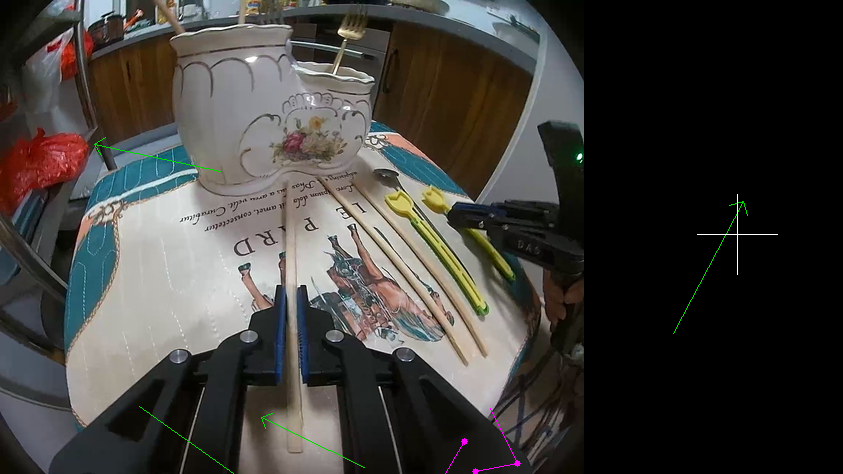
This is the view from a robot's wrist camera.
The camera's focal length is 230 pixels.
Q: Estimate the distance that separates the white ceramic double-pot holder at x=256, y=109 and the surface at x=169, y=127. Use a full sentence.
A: Going straight from the white ceramic double-pot holder at x=256, y=109 to the surface at x=169, y=127 covers 151.1 cm.
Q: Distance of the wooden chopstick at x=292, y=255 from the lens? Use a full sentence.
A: The wooden chopstick at x=292, y=255 sits 14.6 cm from the camera.
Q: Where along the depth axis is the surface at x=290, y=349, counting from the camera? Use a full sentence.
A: The photo places the surface at x=290, y=349 at a depth of 10.8 cm.
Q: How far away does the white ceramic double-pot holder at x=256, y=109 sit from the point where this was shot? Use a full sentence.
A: Relative to the camera, the white ceramic double-pot holder at x=256, y=109 sits at a depth of 12.0 cm.
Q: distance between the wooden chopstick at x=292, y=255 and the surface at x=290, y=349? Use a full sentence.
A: A string stretched from the wooden chopstick at x=292, y=255 to the surface at x=290, y=349 would measure 6.1 cm.
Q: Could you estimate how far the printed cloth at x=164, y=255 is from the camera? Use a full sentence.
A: The depth of the printed cloth at x=164, y=255 is 13.8 cm.
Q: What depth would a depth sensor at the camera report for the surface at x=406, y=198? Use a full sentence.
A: The range from the camera to the surface at x=406, y=198 is 18.8 cm.
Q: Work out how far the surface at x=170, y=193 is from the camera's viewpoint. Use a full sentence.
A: The z-distance from the camera to the surface at x=170, y=193 is 17.5 cm.
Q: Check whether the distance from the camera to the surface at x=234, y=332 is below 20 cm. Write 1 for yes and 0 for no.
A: 1
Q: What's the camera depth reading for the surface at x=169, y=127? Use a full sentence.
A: The depth of the surface at x=169, y=127 is 122.2 cm.
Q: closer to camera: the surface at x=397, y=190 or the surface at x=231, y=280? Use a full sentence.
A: Comparing the surface at x=397, y=190 and the surface at x=231, y=280, the smaller distance from the camera belongs to the surface at x=231, y=280.
